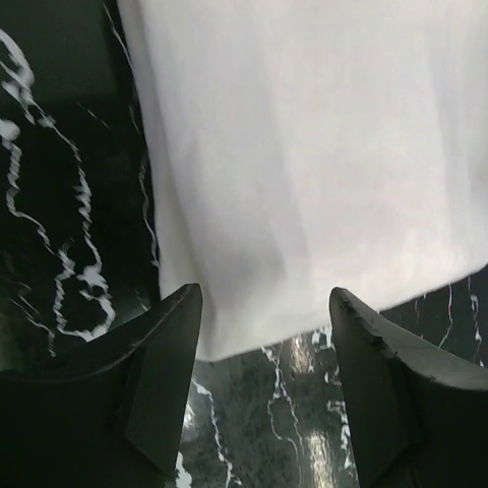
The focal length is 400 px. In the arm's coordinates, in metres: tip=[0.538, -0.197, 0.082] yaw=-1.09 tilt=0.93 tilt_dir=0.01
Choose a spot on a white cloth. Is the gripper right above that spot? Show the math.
White cloth: pixel (324, 134)
Where the gripper would land: (220, 283)
Gap right in the picture ≈ 0.052 m
Gap up in the picture ≈ 0.072 m
Picture right, in the arm's axes = (cos(yaw), sin(yaw)) = (cos(-1.09), sin(-1.09)) = (0.462, -0.887)
Picture up, in the arm's axes = (-sin(yaw), cos(yaw)) = (0.887, 0.462)
Move = gap right × picture right + gap up × picture up = 0.052 × (0.462, -0.887) + 0.072 × (0.887, 0.462) = (0.088, -0.013) m
Target = tip + move = (0.538, -0.197) + (0.088, -0.013) = (0.626, -0.210) m
Distance to move = √(0.088² + (-0.013)²) = 0.089 m
Lined up (within 0.02 m)? 0.089 ≥ 0.02, so no
